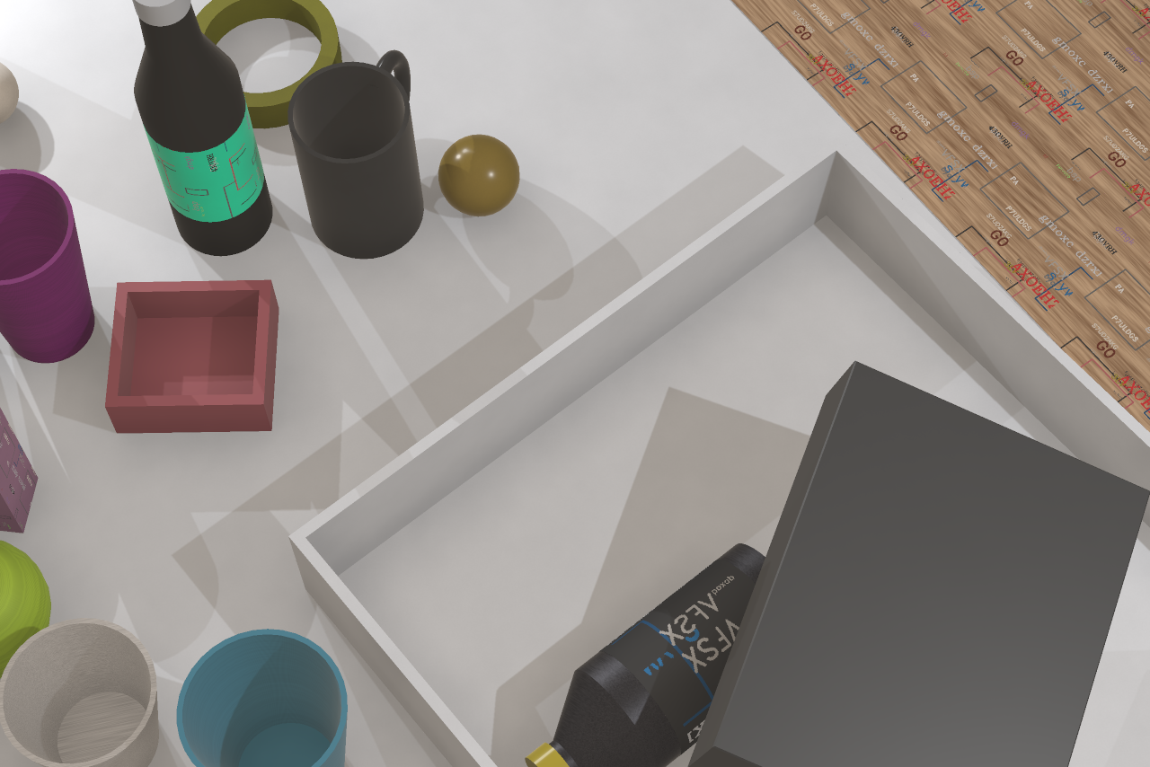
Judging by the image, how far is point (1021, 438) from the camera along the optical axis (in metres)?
1.190

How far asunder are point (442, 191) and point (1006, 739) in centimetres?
48.4

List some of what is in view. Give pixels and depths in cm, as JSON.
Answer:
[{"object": "tray", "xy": [193, 357], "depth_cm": 134.4}]

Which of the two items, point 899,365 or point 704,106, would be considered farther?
point 704,106

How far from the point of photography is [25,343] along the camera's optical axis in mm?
1320

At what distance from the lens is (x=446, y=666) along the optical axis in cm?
125.1

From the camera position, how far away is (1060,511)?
1.179 metres

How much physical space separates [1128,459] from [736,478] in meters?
0.221

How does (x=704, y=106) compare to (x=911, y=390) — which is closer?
(x=911, y=390)

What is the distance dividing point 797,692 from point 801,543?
78mm

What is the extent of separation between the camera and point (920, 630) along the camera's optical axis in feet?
3.746

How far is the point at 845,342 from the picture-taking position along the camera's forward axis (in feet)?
4.403

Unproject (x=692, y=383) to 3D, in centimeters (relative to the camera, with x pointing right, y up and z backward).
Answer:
(6.9, 0.0, -133.1)

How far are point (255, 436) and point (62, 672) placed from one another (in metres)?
0.186

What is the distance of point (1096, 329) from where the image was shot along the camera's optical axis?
7.553 feet

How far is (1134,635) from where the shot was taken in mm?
1253

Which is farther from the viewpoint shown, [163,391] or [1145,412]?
[1145,412]

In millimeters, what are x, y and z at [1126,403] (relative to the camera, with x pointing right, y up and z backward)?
(555, -20, -2262)
